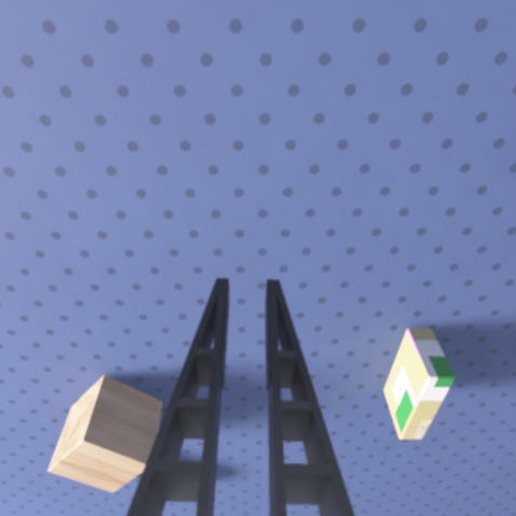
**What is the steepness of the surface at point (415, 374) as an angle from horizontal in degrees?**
90

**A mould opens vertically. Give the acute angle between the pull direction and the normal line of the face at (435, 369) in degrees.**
90

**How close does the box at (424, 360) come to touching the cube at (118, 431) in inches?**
5.5

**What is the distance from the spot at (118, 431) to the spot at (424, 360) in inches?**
6.7

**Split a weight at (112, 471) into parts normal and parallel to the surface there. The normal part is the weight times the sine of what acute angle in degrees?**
90

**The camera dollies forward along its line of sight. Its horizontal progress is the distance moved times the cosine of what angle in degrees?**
53

